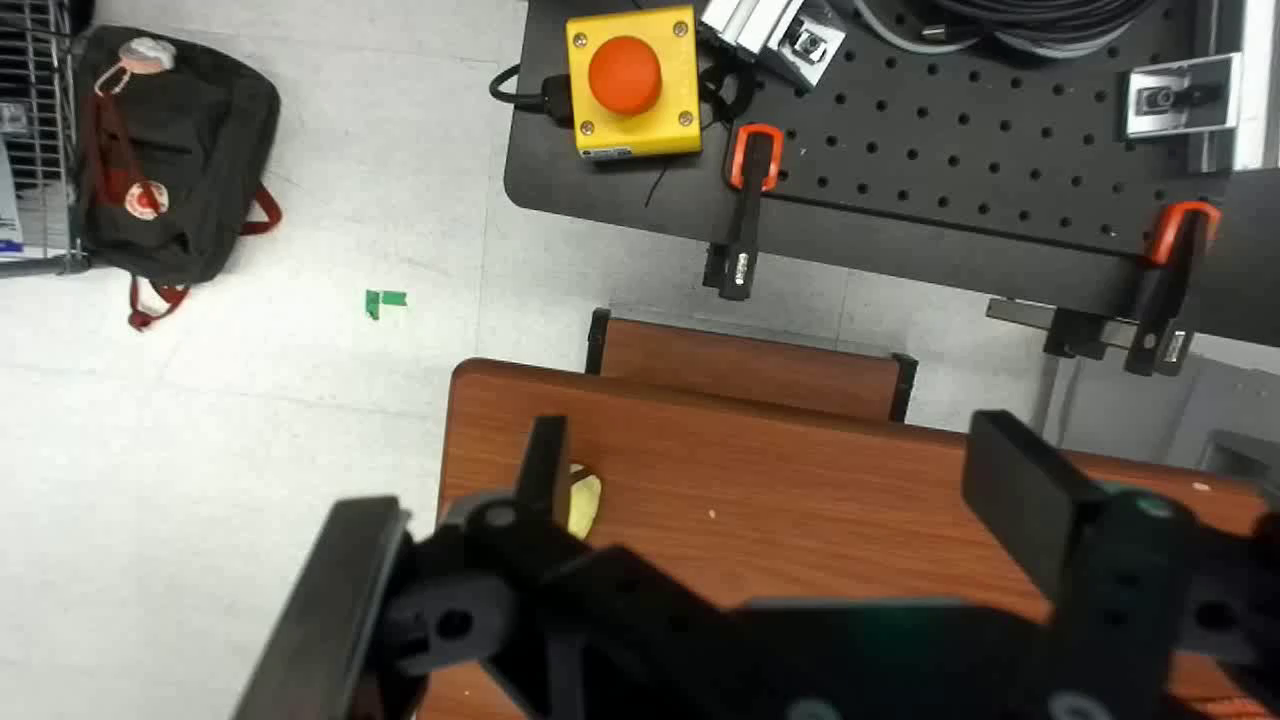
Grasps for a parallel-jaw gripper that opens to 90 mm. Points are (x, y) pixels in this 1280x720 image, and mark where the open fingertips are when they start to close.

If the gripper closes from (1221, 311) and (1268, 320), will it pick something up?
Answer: No

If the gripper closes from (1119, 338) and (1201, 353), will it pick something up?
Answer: No

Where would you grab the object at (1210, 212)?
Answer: [[1155, 274], [1202, 282]]

